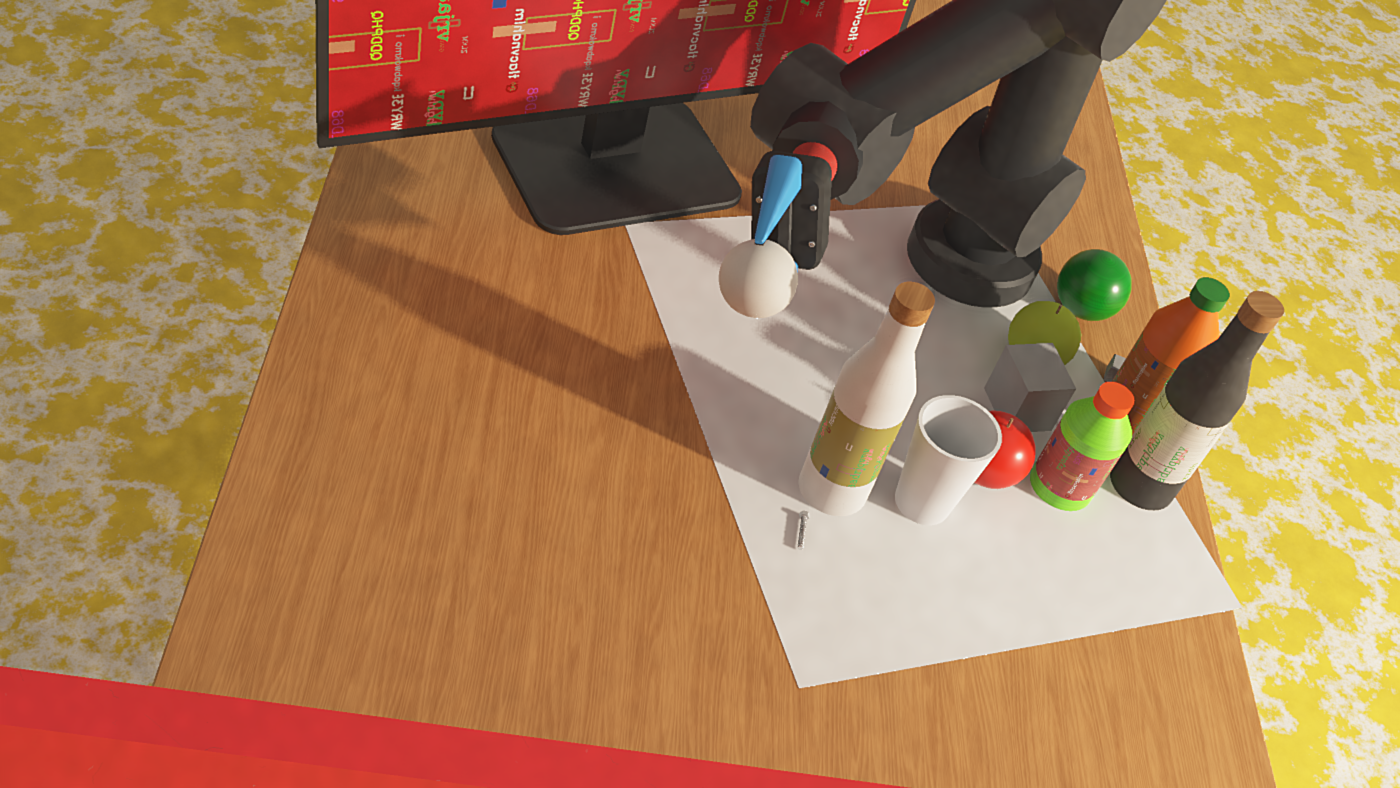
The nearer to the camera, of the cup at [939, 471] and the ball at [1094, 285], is the cup.
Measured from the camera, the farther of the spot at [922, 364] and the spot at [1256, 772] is the spot at [922, 364].
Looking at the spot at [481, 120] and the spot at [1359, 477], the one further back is the spot at [1359, 477].
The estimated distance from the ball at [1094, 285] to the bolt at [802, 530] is 41 centimeters.
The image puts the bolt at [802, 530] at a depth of 116 centimeters.
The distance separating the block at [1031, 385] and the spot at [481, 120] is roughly 55 centimeters.
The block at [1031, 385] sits 125 centimeters from the camera.
